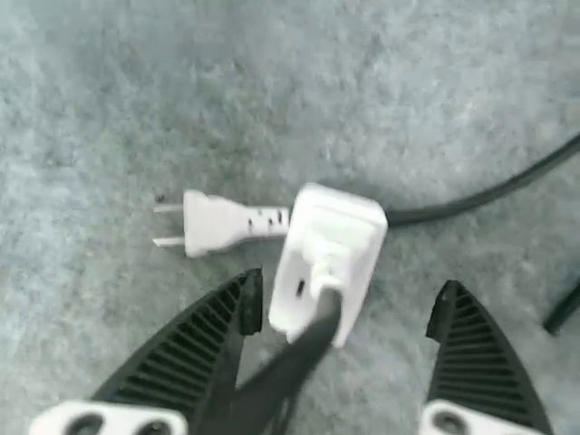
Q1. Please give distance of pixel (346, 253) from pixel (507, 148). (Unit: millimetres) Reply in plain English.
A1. Roughly 68 millimeters.

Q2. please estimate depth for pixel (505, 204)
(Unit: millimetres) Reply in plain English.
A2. Roughly 140 millimeters.

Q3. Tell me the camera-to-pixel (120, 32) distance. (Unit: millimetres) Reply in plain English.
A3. It's 160 millimeters away.

